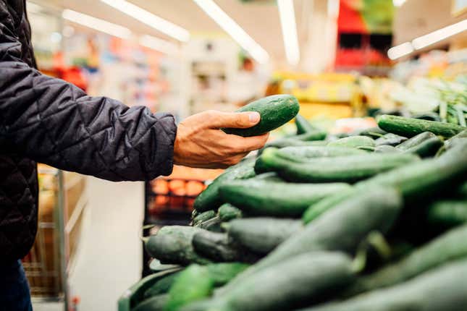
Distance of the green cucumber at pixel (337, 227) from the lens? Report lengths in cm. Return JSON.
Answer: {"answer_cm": 52.1}
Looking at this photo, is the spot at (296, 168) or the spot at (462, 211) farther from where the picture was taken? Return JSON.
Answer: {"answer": "spot at (296, 168)"}
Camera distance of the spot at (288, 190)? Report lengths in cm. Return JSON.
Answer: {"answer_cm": 60.3}
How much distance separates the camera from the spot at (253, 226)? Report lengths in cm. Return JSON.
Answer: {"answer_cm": 58.6}
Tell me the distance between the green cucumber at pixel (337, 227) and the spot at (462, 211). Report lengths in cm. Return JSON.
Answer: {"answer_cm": 12.3}
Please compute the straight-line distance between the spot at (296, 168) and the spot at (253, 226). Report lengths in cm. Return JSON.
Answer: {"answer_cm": 9.5}
